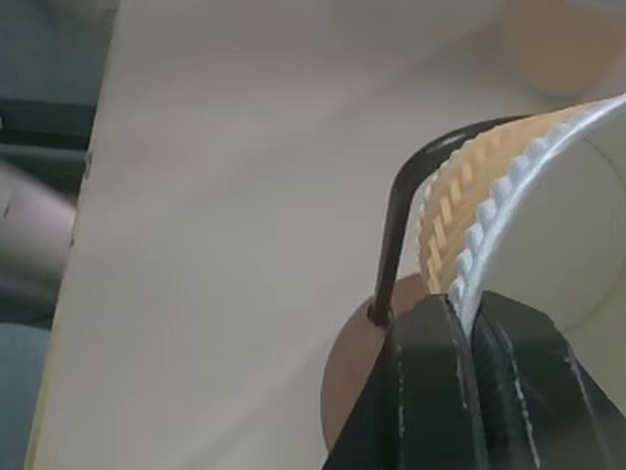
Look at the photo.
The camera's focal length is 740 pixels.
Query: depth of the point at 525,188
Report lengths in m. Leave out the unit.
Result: 0.081
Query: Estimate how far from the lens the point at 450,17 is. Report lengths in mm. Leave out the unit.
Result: 350
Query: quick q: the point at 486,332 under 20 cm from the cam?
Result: Yes.
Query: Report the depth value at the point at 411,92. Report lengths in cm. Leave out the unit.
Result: 33.5
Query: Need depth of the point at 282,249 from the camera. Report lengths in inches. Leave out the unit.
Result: 12.2
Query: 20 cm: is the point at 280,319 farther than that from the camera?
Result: Yes.
